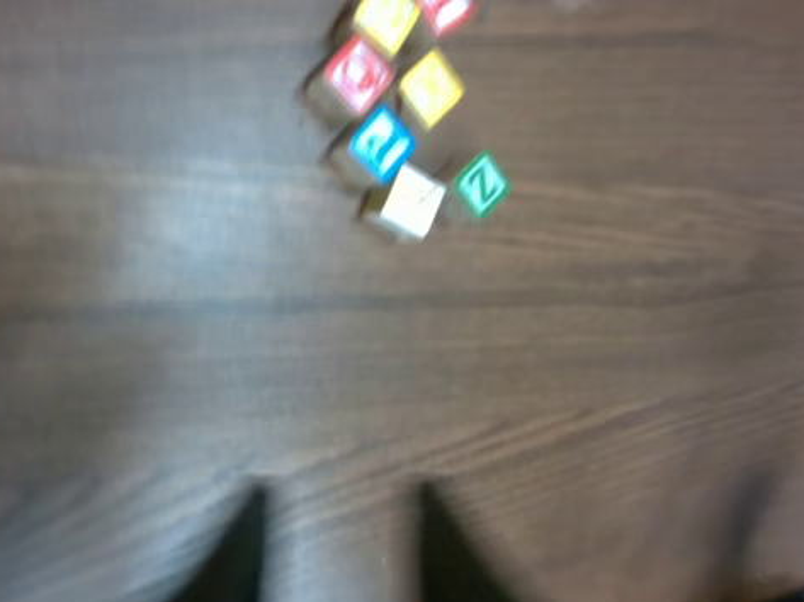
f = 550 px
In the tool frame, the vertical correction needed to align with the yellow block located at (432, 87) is 4.8 centimetres up.
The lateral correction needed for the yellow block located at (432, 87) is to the right.
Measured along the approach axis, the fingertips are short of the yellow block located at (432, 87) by 25.4 centimetres.
